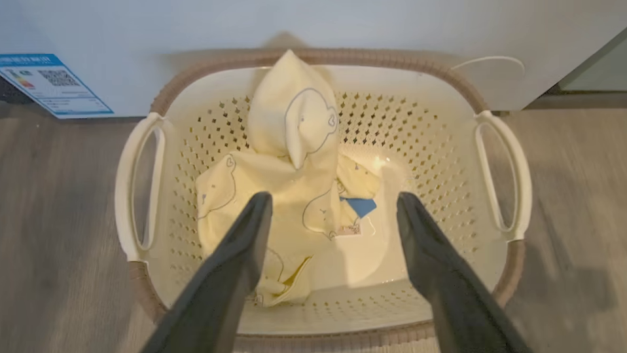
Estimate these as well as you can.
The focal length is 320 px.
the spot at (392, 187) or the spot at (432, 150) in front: the spot at (432, 150)
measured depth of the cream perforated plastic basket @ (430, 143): 34.9cm
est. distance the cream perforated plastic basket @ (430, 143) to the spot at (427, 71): 9.2cm
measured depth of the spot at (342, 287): 36.3cm
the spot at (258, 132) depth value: 29.1cm
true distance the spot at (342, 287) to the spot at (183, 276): 16.8cm
